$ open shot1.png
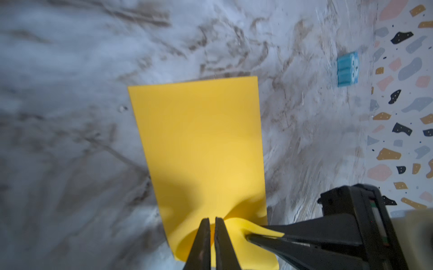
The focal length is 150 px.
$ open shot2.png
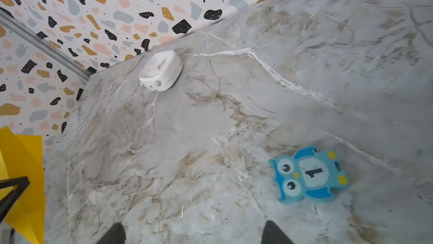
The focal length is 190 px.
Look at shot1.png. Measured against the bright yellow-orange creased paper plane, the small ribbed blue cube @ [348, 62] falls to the right in the image.
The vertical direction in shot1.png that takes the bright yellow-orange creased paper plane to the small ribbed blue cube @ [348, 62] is up.
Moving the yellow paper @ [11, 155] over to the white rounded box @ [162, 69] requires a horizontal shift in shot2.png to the right.
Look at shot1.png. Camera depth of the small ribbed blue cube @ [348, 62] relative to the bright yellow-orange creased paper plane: farther.
